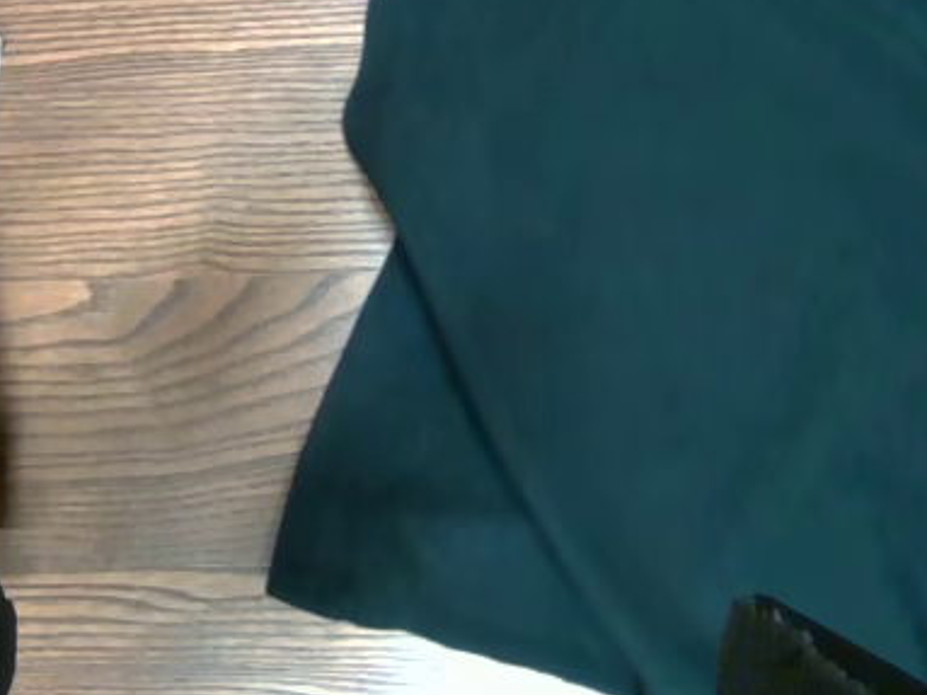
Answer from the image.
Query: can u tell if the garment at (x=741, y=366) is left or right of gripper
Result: Right, no doubt.
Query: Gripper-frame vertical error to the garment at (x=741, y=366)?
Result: Move the gripper 7.3 centimeters down.
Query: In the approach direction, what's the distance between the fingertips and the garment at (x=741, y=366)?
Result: About 20.8 centimeters along the axis.
